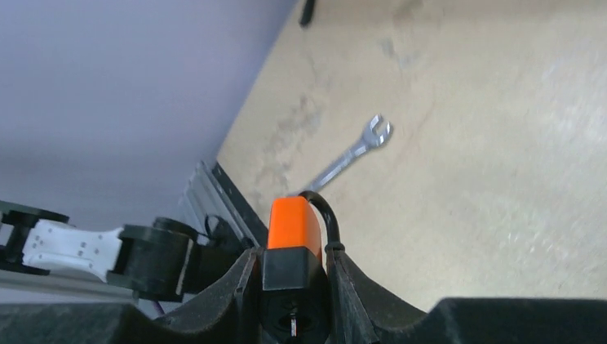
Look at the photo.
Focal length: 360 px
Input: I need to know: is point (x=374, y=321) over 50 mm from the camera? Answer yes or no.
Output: Yes.
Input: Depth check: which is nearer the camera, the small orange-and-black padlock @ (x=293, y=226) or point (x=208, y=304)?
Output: point (x=208, y=304)
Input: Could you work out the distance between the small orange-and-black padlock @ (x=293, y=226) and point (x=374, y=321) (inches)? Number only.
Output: 2.4
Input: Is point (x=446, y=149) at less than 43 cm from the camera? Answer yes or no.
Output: Yes.
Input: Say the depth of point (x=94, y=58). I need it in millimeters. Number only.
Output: 548
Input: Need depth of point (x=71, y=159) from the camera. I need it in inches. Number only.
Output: 23.2
